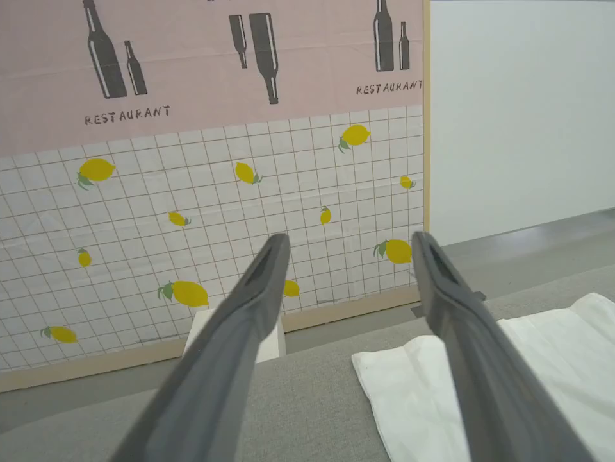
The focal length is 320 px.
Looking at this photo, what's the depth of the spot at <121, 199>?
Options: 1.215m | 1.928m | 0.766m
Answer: 0.766m
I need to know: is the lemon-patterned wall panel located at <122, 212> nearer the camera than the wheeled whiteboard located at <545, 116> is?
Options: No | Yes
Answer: Yes
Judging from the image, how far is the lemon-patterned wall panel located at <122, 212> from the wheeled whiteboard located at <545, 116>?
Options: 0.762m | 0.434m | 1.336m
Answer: 1.336m
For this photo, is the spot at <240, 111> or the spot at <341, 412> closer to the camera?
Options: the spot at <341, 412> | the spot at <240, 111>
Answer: the spot at <341, 412>
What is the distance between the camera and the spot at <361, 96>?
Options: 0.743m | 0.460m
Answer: 0.743m
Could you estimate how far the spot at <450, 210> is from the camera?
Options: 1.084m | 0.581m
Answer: 1.084m
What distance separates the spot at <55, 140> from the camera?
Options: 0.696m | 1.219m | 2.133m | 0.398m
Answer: 0.696m
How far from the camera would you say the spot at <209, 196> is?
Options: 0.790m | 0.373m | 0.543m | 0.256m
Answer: 0.790m
